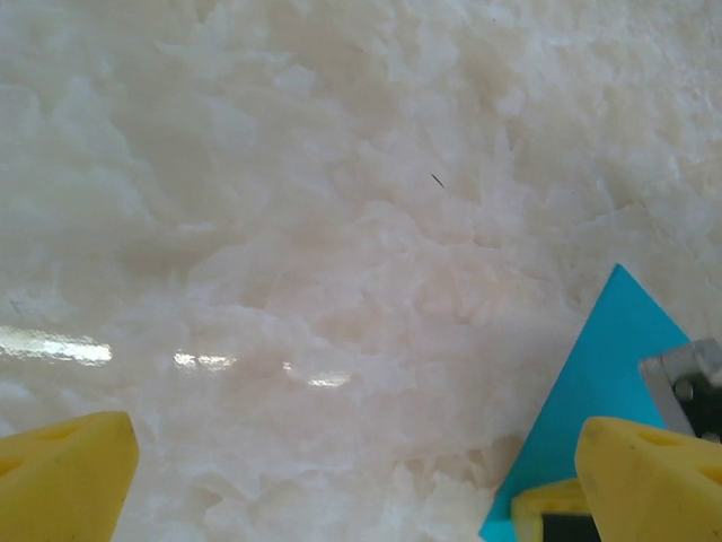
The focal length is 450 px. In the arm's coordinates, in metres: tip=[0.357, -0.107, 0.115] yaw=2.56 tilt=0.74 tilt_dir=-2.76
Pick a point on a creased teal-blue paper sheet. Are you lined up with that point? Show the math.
Creased teal-blue paper sheet: pixel (627, 328)
Going straight down, the gripper lands at: (241, 385)
Gap right in the image ~ 0.245 m
Gap up in the image ~ 0.026 m
Image right, in the arm's axes = (cos(yaw), sin(yaw)) = (cos(2.56), sin(2.56)) = (-0.836, 0.549)
Image up, in the arm's axes = (-sin(yaw), cos(yaw)) = (-0.549, -0.836)
Move = gap right * image right + gap up * image up = 0.245 * (-0.836, 0.549) + 0.026 * (-0.549, -0.836) = (-0.219, 0.113) m
New position = tip + move = (0.357, -0.107) + (-0.219, 0.113) = (0.138, 0.006) m
Distance to move = sqrt((-0.219)**2 + 0.113**2) = 0.246 m
Lined up (within 0.02 m)? 0.246 >= 0.02, so no
